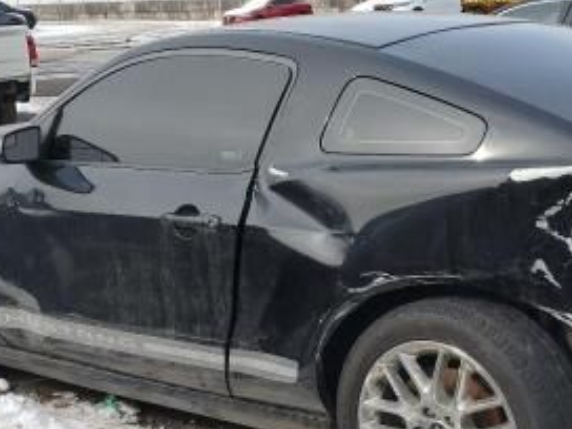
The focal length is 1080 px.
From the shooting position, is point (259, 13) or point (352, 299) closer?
point (352, 299)

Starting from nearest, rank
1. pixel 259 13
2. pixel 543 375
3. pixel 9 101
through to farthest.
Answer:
pixel 543 375 → pixel 9 101 → pixel 259 13

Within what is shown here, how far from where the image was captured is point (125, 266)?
153 inches

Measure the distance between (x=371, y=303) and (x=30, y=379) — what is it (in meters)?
2.33

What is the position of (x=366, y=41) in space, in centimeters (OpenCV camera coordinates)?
(27, -57, 360)

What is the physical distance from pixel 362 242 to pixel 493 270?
438 millimetres

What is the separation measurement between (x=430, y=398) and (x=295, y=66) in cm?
121

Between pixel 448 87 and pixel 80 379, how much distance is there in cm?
194

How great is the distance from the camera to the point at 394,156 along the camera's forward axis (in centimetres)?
326

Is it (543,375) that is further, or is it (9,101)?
(9,101)

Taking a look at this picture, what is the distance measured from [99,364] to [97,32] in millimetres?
43827

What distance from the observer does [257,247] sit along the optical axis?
3.48m

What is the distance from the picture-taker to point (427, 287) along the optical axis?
10.3 feet

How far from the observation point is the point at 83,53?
31668mm

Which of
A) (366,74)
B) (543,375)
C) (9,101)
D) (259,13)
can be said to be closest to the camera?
(543,375)

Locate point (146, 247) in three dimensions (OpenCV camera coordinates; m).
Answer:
(-0.48, 0.12, 3.80)

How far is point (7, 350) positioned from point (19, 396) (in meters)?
0.29

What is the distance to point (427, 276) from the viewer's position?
3.08m

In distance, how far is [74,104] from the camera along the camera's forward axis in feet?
13.9

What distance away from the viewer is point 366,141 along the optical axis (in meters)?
3.35

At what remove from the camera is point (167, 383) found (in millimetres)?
3928

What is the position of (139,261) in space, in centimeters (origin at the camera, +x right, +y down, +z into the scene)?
(-51, 17, 384)

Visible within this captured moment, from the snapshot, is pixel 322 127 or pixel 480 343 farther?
pixel 322 127
